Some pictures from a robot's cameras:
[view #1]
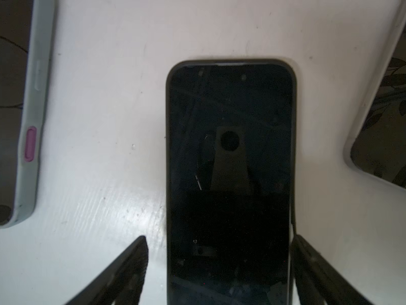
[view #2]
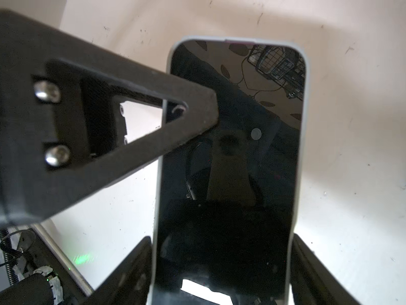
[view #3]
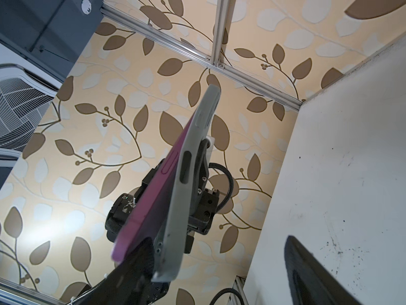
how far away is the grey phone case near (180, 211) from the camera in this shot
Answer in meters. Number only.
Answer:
0.093
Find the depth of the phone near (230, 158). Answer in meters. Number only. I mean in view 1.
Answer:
0.098
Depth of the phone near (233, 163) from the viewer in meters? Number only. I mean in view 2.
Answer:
0.089
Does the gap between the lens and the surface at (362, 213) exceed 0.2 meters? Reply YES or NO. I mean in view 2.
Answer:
NO
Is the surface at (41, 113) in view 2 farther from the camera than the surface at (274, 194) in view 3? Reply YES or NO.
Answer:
NO
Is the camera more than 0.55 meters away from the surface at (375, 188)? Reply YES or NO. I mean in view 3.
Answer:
NO
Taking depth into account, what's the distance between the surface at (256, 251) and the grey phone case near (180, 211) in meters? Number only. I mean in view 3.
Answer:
0.632
